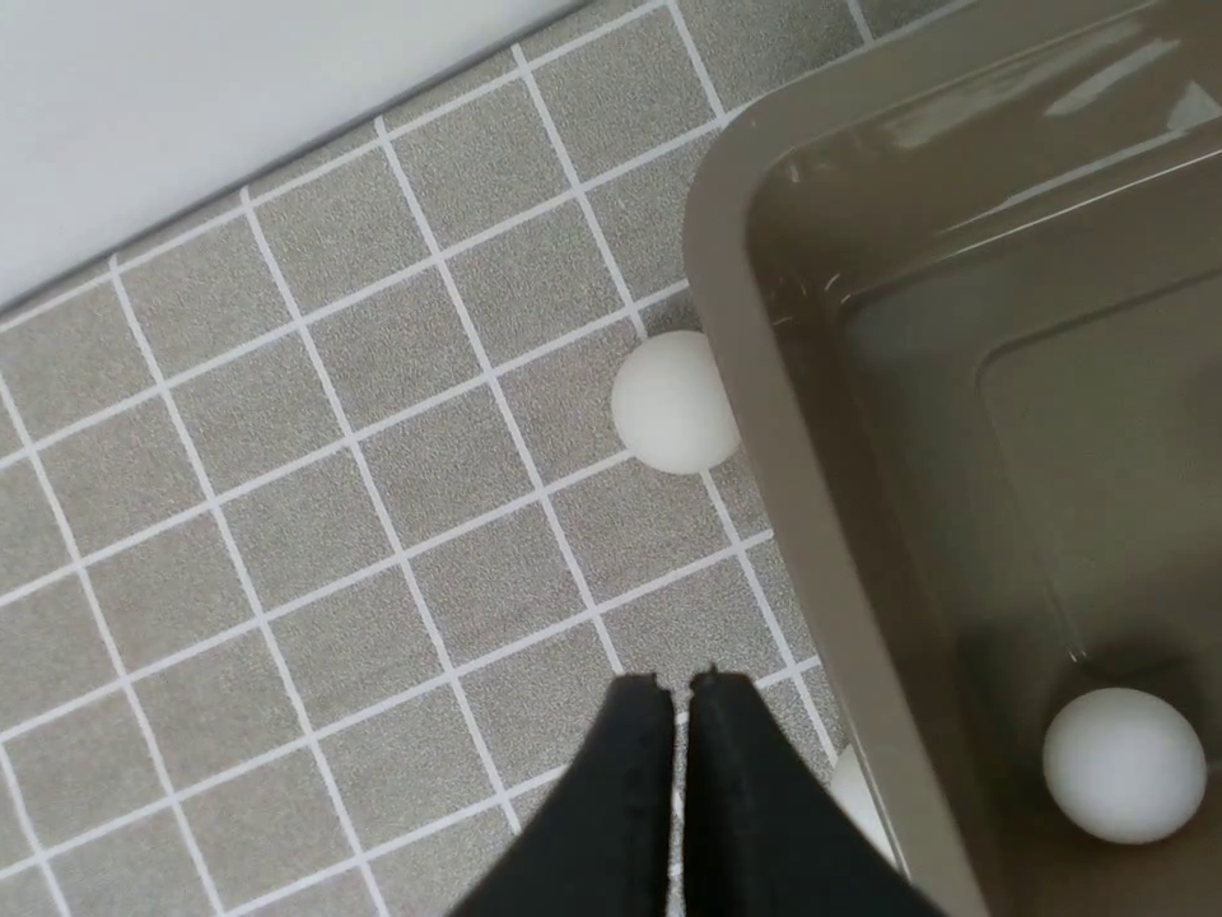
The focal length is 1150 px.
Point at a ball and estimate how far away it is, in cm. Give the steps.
Pixel: (1124, 759)
Opposite edges: (1124, 688), (1124, 843)
Size in the image = 843 − 688 = 155 px
True size ≈ 4.1 cm
Depth = focal length × true size ÷ size in the image = 1150 × 4.1 ÷ 155 = 30.4 cm
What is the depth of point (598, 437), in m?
0.347
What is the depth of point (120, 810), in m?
0.360
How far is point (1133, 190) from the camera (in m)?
0.330
